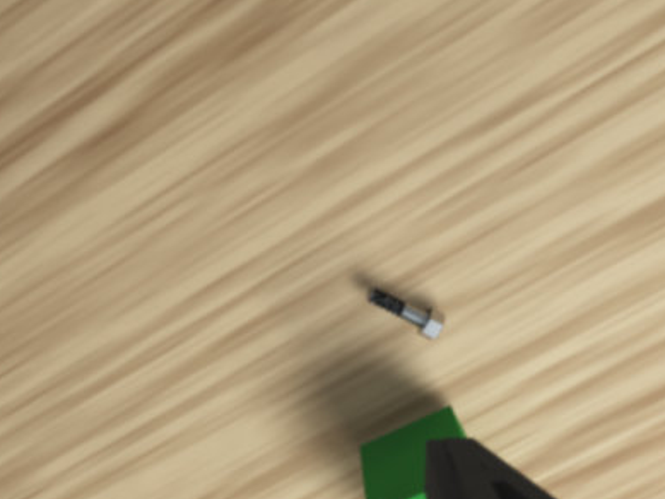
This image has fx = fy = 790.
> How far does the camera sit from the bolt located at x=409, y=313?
266 mm.
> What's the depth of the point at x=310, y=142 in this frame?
257 mm.
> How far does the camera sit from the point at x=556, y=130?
258 mm.
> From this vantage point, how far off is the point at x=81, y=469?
289 mm.
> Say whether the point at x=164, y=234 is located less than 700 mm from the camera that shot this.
Yes.
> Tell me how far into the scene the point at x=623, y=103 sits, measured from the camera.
256 mm.
